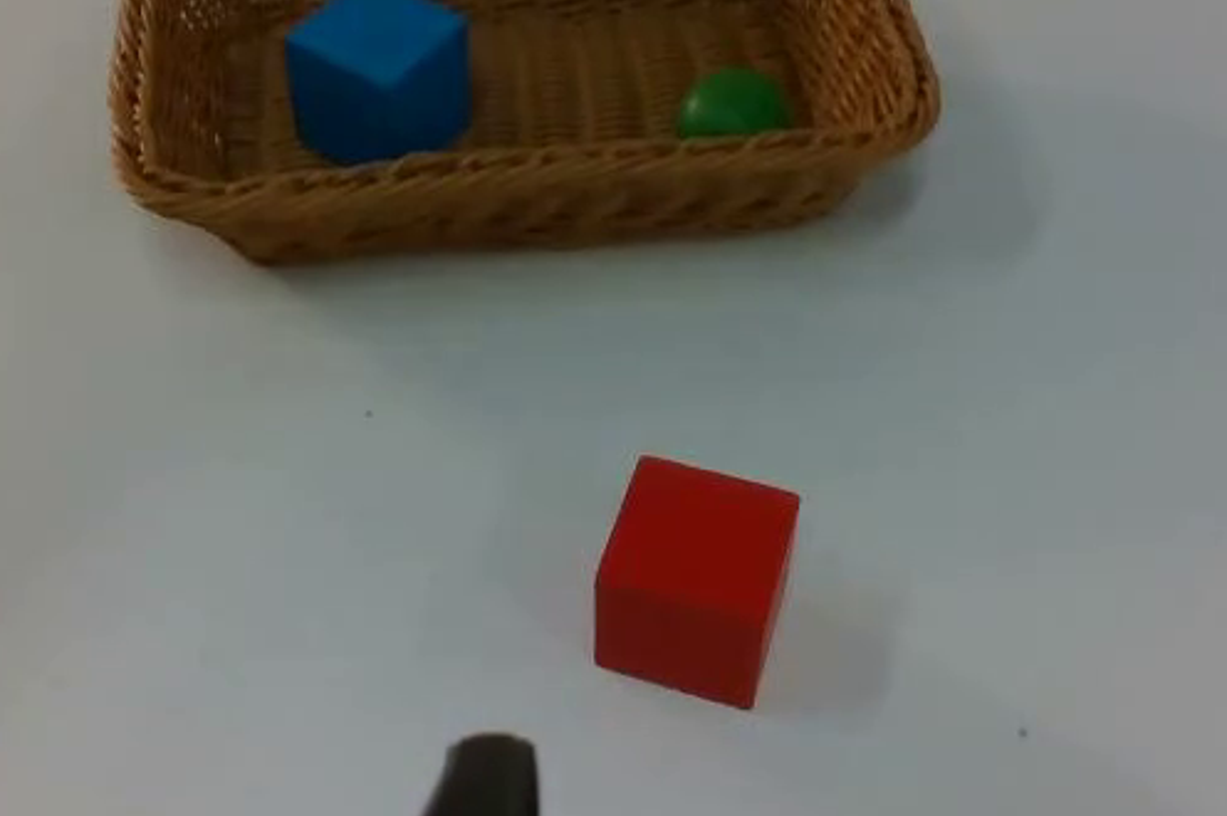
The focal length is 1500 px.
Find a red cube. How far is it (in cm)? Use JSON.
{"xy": [688, 589], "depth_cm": 41.3}
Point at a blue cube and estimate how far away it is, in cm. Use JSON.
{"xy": [377, 63], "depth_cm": 54.5}
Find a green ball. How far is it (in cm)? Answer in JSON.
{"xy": [728, 100], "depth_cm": 55.8}
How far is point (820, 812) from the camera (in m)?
0.42
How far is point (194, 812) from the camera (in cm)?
42.8
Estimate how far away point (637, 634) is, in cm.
43.1
